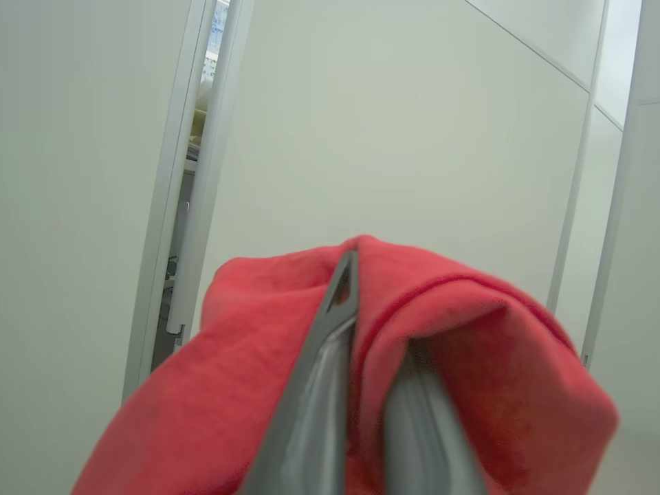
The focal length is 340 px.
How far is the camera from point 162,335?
54.8 centimetres

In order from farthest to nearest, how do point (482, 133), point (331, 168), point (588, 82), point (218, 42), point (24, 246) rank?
point (588, 82), point (482, 133), point (331, 168), point (218, 42), point (24, 246)

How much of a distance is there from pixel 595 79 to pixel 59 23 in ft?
4.104

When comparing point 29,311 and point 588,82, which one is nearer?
point 29,311

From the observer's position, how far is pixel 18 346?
46.1 centimetres

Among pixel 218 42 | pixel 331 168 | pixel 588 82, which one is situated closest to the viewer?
pixel 218 42

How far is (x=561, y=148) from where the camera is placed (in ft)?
2.991

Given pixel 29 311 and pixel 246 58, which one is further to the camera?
pixel 246 58

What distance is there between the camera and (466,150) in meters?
0.752

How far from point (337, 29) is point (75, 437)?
75.5cm

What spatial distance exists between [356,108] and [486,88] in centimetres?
36.2

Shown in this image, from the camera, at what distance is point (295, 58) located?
0.557 m

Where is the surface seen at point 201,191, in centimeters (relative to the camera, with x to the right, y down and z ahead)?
(-19.5, -8.6, 53.7)

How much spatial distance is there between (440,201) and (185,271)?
0.532m

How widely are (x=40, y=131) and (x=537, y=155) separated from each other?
1.027 m

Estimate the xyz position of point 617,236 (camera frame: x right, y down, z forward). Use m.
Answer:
(0.751, -0.030, 0.790)

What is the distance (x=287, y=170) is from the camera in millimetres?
587

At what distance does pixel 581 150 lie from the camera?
926 millimetres

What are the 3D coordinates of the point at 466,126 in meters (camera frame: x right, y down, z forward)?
(0.312, -0.280, 0.740)

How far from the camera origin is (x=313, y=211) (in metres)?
0.620

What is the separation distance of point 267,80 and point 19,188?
0.357m

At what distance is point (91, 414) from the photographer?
20.19 inches

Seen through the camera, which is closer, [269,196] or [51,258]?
[51,258]
